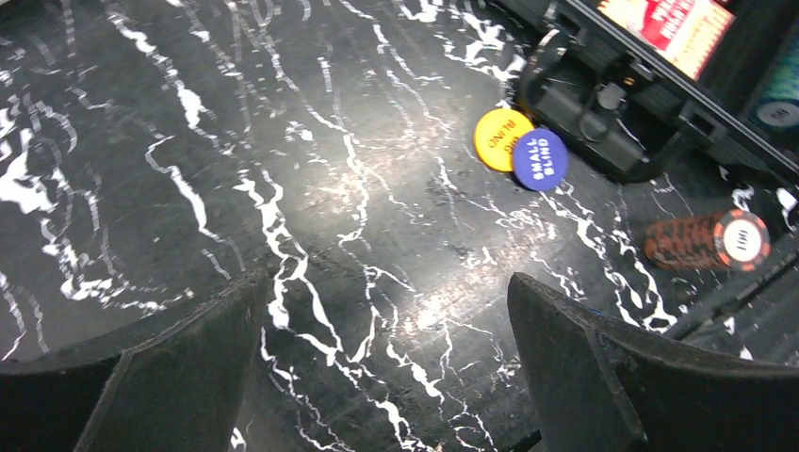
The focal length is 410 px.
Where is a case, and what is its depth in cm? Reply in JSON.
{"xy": [633, 115], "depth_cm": 33.1}
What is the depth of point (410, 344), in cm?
30.1
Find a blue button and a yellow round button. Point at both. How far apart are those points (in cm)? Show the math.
Blue button: pixel (539, 151), depth ≈ 31.2 cm
Yellow round button: pixel (503, 126), depth ≈ 31.4 cm
Difference across the image ≈ 3.3 cm
Depth difference = 31.4 − 31.2 = 0.2 cm
Straight-line distance = √(difference across the image² + depth difference²) = √(3.3² + 0.2²) = 3.3 cm
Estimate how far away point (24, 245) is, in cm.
27.3
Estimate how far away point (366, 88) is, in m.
0.31
